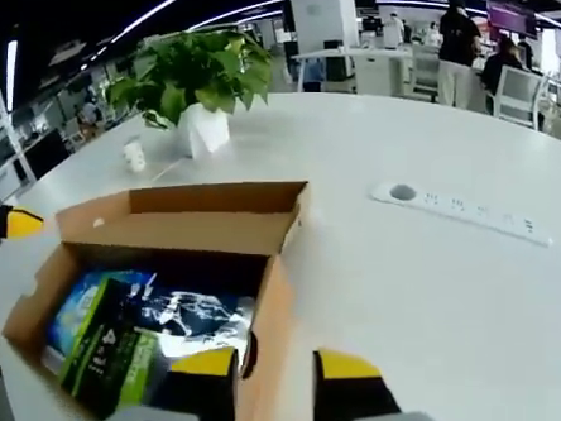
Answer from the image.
What is the true 3D distance from point 485,266 to point 412,92?
A: 1.8 metres B: 1.1 metres C: 3.0 metres
C
Can you tell me which is farther away, point 485,266 or point 418,20?
A: point 485,266 B: point 418,20
B
What depth does the camera see point 156,28 at?
A: 0.5 metres B: 4.7 metres C: 1.1 metres D: 2.3 metres
B
How far is point 389,224 from me, looking through this camera?
A: 0.5 metres B: 0.3 metres C: 0.7 metres D: 0.2 metres
B
Distance between point 469,46 and point 389,224 please
A: 5.4 metres B: 2.5 metres C: 1.2 metres D: 0.6 metres
B
I want to know how far point 156,28 is from point 418,20.
A: 5.9 metres B: 1.8 metres C: 3.2 metres D: 1.0 metres
A
Find the distance between point 469,46 and the camera.
A: 2.3 metres B: 1.6 metres
B
